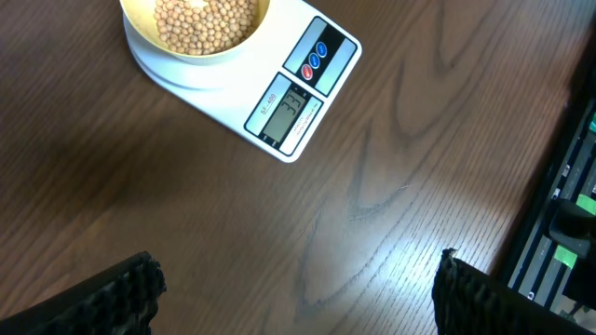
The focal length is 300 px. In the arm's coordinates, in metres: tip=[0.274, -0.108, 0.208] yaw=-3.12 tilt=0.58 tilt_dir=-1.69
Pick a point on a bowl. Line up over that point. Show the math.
Bowl: pixel (135, 15)
Where the gripper would land: (280, 226)
Error right in the picture ≈ -0.121 m
Error up in the picture ≈ 0.171 m
Picture right, in the arm's axes = (cos(yaw), sin(yaw)) = (cos(-3.12), sin(-3.12)) = (-1.000, -0.022)
Picture up, in the arm's axes = (-sin(yaw), cos(yaw)) = (0.022, -1.000)
Move = error right × picture right + error up × picture up = -0.121 × (-1.000, -0.022) + 0.171 × (0.022, -1.000) = (0.125, -0.168) m
New position = tip + move = (0.274, -0.108) + (0.125, -0.168) = (0.399, -0.276) m
Length of the move = √(0.125² + (-0.168)²) = 0.209 m
Already lined up (within 0.02 m)? 0.209 ≥ 0.02, so no
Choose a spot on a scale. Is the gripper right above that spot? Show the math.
Scale: pixel (265, 91)
Where the gripper would land: (280, 226)
Error right in the picture ≈ -0.017 m
Error up in the picture ≈ 0.131 m
Picture right, in the arm's axes = (cos(yaw), sin(yaw)) = (cos(-3.12), sin(-3.12)) = (-1.000, -0.022)
Picture up, in the arm's axes = (-sin(yaw), cos(yaw)) = (0.022, -1.000)
Move = error right × picture right + error up × picture up = -0.017 × (-1.000, -0.022) + 0.131 × (0.022, -1.000) = (0.020, -0.131) m
New position = tip + move = (0.274, -0.108) + (0.020, -0.131) = (0.294, -0.239) m
Length of the move = √(0.020² + (-0.131)²) = 0.133 m
Lined up (within 0.02 m)? 0.133 ≥ 0.02, so no
